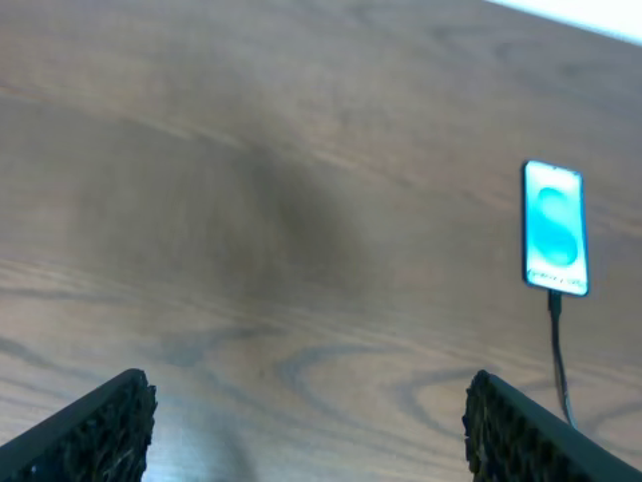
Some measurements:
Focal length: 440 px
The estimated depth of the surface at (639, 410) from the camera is 445 millimeters.
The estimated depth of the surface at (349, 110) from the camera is 502 millimeters.
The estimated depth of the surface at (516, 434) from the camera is 75 millimeters.
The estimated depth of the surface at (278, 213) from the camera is 437 millimeters.
